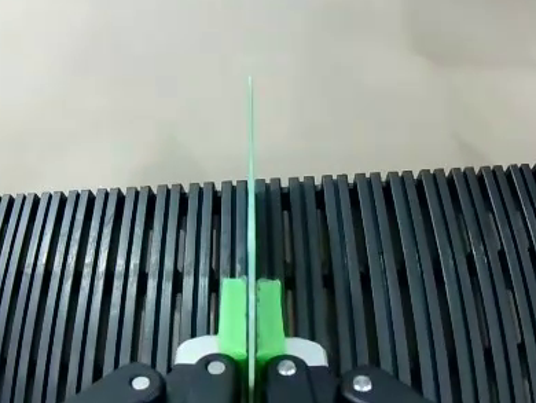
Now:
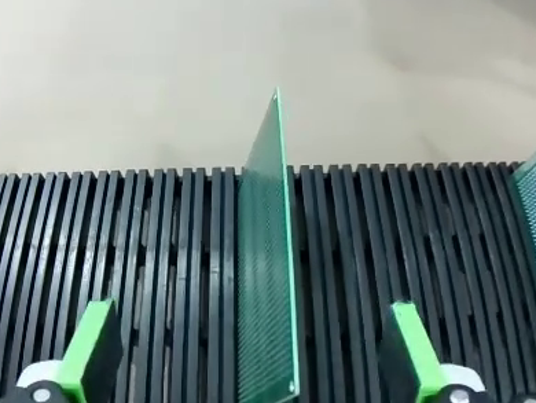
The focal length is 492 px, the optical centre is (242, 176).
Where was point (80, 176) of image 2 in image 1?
[77, 195]
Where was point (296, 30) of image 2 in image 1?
[315, 25]
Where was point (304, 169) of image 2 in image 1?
[326, 180]
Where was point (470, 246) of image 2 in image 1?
[518, 261]
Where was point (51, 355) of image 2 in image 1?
[44, 395]
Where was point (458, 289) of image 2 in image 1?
[505, 313]
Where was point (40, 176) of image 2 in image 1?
[35, 196]
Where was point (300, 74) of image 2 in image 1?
[321, 73]
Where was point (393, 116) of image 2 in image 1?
[426, 114]
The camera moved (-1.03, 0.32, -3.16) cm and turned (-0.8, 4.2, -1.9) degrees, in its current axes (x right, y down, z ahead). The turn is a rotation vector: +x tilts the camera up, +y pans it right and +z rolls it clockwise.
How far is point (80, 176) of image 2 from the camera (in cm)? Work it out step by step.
In image 1: (77, 195)
Lens distortion: too large to triangulate
Depth ≈ 26.3 cm
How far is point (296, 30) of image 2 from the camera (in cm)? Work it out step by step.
In image 1: (315, 25)
Lens distortion: too large to triangulate
Depth ≈ 35.6 cm
